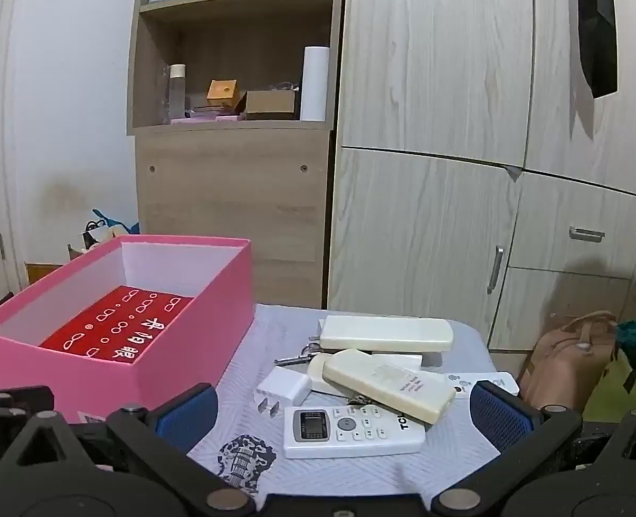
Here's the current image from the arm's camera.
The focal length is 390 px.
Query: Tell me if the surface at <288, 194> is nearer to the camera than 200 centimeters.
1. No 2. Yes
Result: 2
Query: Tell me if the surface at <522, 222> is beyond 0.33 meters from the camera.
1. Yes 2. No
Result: 1
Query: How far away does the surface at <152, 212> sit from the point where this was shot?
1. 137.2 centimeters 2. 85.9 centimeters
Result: 2
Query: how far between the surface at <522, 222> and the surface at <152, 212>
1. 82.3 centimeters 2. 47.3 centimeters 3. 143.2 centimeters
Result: 1
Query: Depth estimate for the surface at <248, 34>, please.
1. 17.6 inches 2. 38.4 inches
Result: 2
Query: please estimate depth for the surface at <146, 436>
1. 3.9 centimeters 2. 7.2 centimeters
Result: 2
